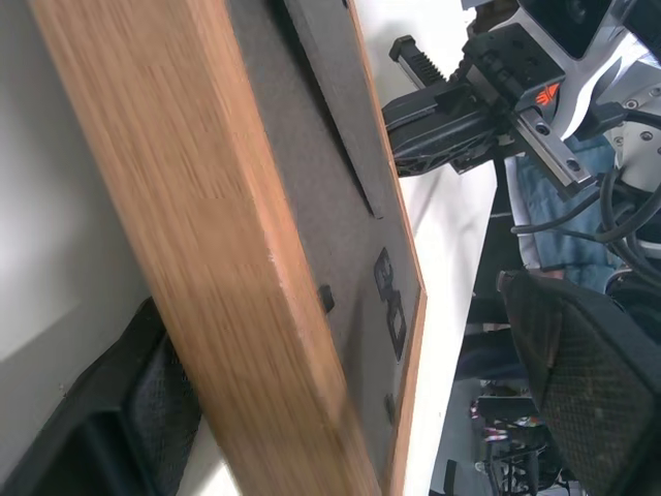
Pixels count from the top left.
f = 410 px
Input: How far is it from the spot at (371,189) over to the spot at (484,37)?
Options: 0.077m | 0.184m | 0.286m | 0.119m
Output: 0.119m
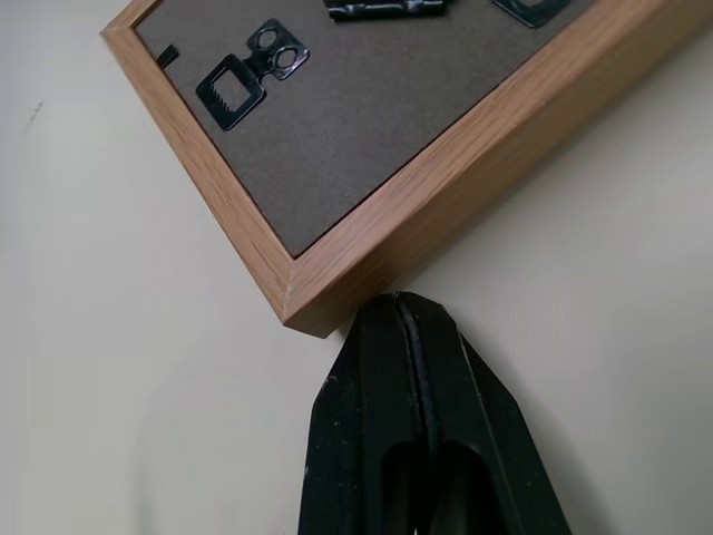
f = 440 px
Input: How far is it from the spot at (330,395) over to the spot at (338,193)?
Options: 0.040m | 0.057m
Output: 0.040m
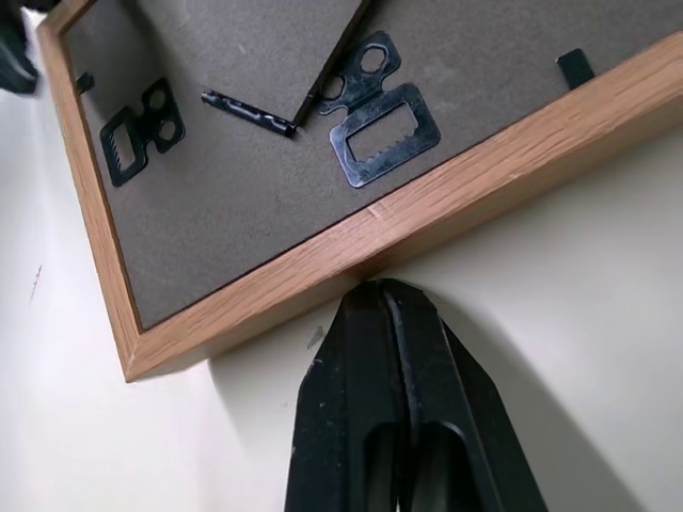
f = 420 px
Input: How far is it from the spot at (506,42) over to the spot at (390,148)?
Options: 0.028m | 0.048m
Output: 0.028m
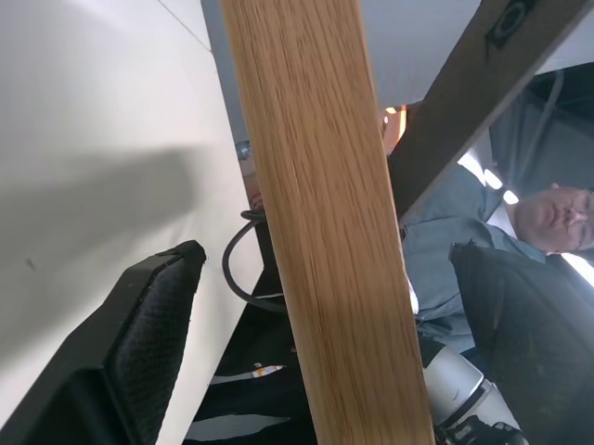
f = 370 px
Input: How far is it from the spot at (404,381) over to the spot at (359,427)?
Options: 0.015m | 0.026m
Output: 0.015m
